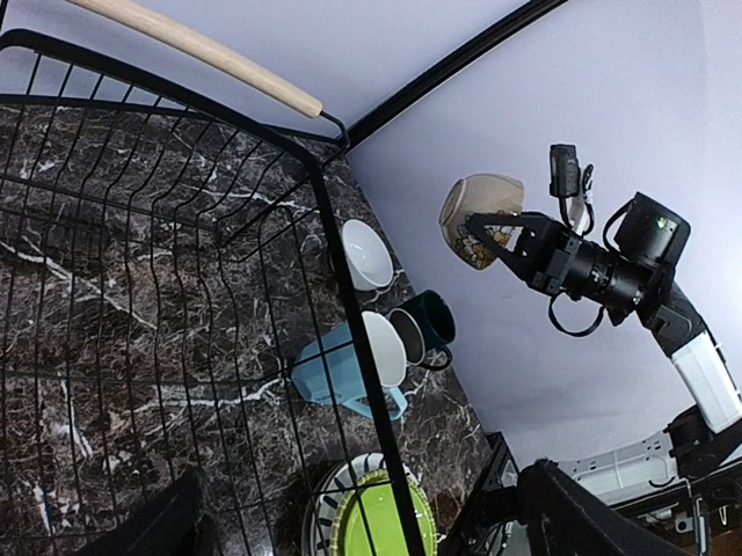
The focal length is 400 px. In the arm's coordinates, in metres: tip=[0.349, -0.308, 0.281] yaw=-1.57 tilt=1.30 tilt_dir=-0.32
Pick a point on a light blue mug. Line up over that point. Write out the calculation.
Light blue mug: at (387, 348)
Where the gripper would land: (108, 509)
Gap right in the image ≈ 0.199 m
Gap up in the image ≈ 0.201 m
Image right, in the arm's axes = (cos(yaw), sin(yaw)) = (cos(-1.57), sin(-1.57)) = (0.001, -1.000)
Image up, in the arm's axes = (-sin(yaw), cos(yaw)) = (1.000, 0.001)
Move = gap right * image right + gap up * image up = 0.199 * (0.001, -1.000) + 0.201 * (1.000, 0.001) = (0.201, -0.199) m
Goal = tip + move = (0.349, -0.308) + (0.201, -0.199) = (0.550, -0.507) m
Length of the move = sqrt(0.201^2 + (-0.199)^2) = 0.283 m
Already lined up (within 0.02 m)? 0.283 >= 0.02, so no
